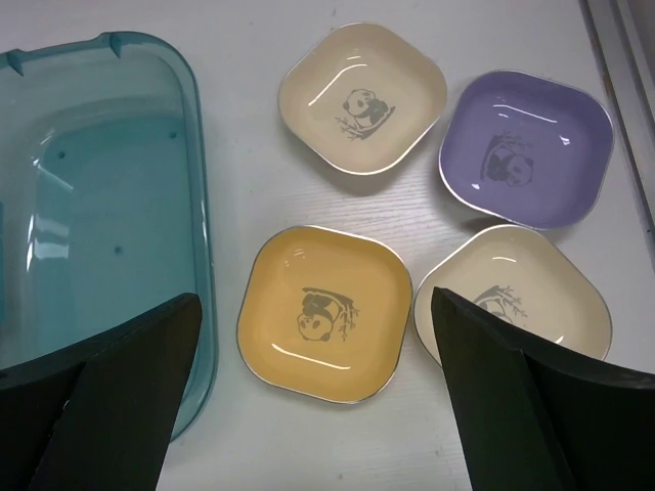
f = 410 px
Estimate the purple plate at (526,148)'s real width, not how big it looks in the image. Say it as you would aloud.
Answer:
One hundred forty-six millimetres
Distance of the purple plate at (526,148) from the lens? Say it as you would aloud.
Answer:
Three hundred ninety-eight millimetres
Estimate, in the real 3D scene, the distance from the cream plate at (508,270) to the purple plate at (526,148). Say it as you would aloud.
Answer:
One hundred twenty-four millimetres
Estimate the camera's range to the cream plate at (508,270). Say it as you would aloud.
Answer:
Three hundred seventy-seven millimetres
